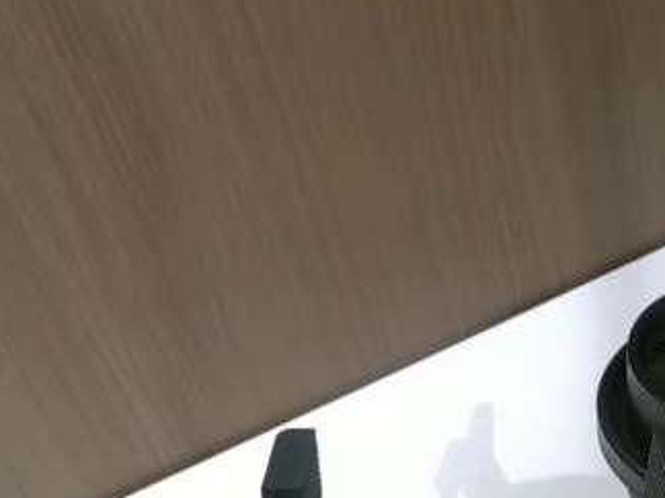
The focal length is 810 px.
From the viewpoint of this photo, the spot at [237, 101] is 33.1 centimeters away.
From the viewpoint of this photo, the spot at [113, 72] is 31.3 centimeters away.
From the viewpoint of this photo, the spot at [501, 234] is 40.0 centimeters away.
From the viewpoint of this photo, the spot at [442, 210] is 38.3 centimeters away.
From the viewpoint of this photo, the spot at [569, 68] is 36.4 centimeters away.
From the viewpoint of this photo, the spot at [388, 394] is 41.7 centimeters away.
